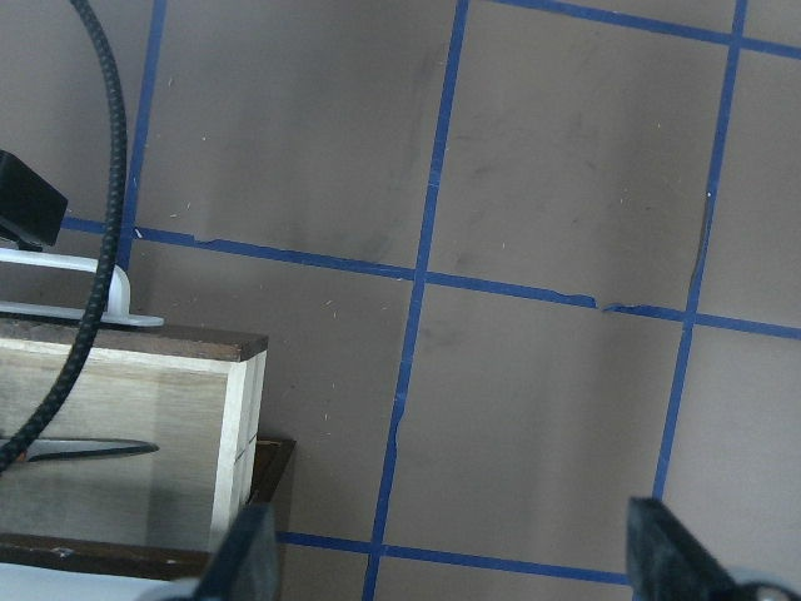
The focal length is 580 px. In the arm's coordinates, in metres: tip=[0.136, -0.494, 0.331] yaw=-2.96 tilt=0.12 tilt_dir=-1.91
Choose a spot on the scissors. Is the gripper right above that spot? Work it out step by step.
Scissors: at (45, 450)
Where the gripper would land: (397, 371)
Gap right in the picture ≈ -0.226 m
Gap up in the picture ≈ -0.029 m
Picture right, in the arm's axes = (cos(yaw), sin(yaw)) = (cos(-2.96), sin(-2.96)) = (-0.984, -0.181)
Picture up, in the arm's axes = (-sin(yaw), cos(yaw)) = (0.181, -0.984)
Move = gap right * picture right + gap up * picture up = -0.226 * (-0.984, -0.181) + (-0.029) * (0.181, -0.984) = (0.217, 0.069) m
Target = tip + move = (0.136, -0.494) + (0.217, 0.069) = (0.353, -0.425) m
Distance to move = sqrt(0.217^2 + 0.069^2) = 0.228 m
Lined up (within 0.02 m)? 0.228 >= 0.02, so no
